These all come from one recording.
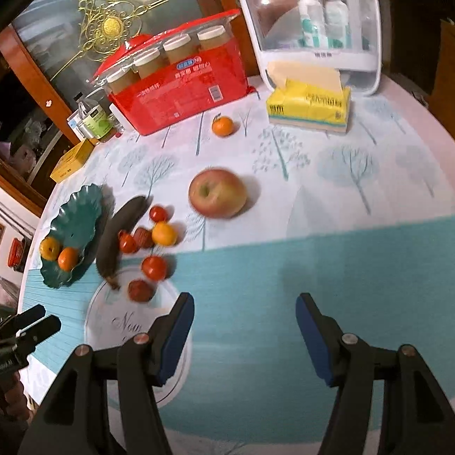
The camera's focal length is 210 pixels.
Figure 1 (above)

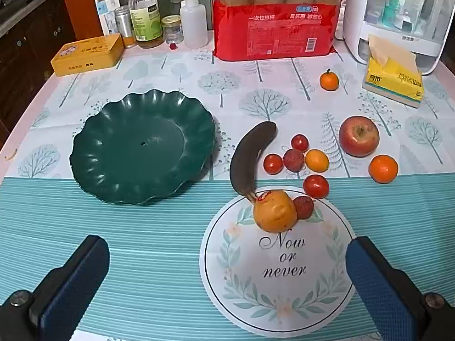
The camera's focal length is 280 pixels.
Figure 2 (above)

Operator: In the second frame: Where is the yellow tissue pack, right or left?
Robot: Right.
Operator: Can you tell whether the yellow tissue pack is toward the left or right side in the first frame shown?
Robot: Right.
